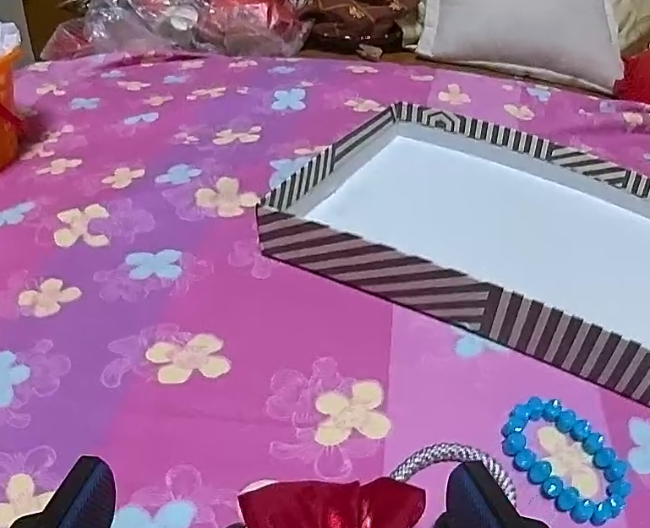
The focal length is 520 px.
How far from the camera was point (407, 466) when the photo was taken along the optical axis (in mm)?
207

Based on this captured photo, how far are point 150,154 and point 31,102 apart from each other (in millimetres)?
264

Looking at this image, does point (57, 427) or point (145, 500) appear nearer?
point (145, 500)

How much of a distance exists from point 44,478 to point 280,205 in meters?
0.215

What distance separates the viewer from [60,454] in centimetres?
20.9

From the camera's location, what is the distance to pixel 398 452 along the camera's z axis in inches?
8.61

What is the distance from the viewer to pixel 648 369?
22.5 cm

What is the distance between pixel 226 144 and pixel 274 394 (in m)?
0.303

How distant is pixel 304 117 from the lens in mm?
533

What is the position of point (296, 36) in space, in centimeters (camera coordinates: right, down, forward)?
(-4.4, -41.4, 88.2)

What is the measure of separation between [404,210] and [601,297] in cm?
15.2

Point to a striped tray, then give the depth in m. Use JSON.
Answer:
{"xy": [363, 269], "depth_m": 0.294}

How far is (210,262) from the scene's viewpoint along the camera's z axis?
1.082 ft

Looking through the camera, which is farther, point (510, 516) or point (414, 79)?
point (414, 79)

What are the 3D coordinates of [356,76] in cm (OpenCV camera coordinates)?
(4.4, -24.7, 65.6)

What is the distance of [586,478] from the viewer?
20.5 cm

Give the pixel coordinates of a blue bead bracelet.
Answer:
[566,467]

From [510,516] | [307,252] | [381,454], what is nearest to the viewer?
[510,516]

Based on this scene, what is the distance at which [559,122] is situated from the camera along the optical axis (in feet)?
1.714
